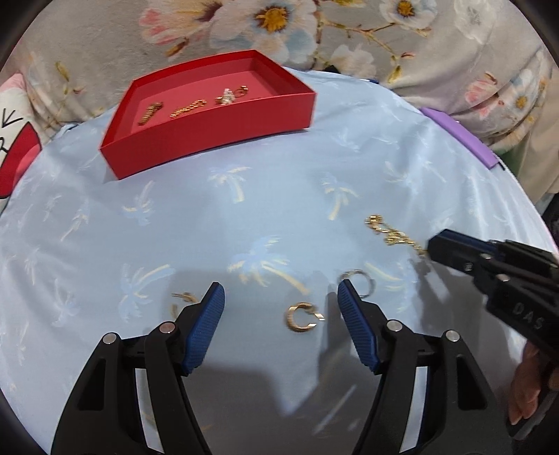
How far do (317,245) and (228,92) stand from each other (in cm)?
25.3

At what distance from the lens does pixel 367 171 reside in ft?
0.701

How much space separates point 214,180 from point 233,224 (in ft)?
0.186

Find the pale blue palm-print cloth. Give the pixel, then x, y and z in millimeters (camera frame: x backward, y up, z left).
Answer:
(280, 196), at (-180, 26, 0)

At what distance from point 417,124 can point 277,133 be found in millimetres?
314

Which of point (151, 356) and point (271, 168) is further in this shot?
point (271, 168)

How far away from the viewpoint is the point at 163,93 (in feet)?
0.989

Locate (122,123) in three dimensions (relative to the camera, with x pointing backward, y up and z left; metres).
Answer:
(-0.211, 0.142, 0.216)

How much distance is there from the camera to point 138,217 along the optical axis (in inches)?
6.19

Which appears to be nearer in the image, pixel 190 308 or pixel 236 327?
pixel 190 308

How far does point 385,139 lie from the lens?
0.272 m

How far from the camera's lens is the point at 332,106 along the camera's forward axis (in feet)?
0.974

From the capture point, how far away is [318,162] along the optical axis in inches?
8.45

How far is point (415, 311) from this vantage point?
0.119 metres

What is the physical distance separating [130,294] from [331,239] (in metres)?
0.149

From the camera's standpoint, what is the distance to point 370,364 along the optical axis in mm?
62

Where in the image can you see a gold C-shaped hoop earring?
[302, 317]

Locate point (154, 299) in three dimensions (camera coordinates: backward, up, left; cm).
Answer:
(-11.7, -4.6, 8.1)

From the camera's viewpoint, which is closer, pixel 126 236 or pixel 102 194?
pixel 126 236
